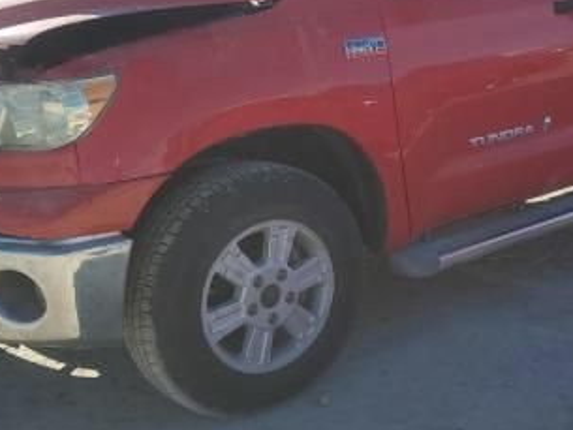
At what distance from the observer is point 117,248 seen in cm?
296

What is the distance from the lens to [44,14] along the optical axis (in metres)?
2.97

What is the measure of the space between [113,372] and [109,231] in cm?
103

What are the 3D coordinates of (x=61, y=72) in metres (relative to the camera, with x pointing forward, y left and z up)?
(2.87, 0.66, 0.42)

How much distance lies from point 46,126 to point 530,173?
2.05 meters

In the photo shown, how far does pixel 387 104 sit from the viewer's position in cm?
344

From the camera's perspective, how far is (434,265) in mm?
3596

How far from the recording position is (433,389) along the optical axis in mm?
3485

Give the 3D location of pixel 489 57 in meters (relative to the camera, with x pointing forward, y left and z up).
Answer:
(3.68, -0.80, 0.62)

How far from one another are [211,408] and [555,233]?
2589mm

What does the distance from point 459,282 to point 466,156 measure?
38.5 inches

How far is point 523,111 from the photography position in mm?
3856

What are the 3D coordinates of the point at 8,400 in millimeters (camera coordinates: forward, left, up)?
(3659, 1019, -682)

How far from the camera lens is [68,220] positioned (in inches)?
114

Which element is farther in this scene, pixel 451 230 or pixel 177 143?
pixel 451 230

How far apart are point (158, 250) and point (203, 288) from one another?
0.20m

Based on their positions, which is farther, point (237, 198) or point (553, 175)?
point (553, 175)

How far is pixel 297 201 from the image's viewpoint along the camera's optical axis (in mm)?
3245

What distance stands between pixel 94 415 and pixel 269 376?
0.65 metres

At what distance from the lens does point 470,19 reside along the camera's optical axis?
3.63 meters
